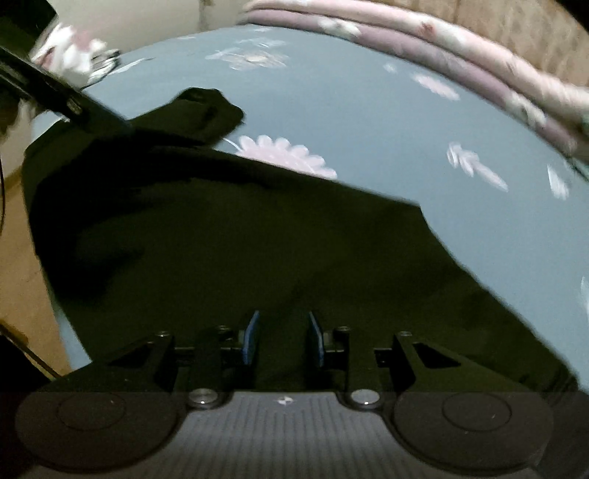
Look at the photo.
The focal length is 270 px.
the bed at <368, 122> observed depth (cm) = 36.2
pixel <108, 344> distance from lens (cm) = 16.2
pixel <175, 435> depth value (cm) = 4.4
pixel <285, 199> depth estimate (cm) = 24.7
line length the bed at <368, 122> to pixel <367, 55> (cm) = 54.0
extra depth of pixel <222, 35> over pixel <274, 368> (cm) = 66.0
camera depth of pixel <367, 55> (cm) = 66.5
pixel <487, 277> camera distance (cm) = 21.1
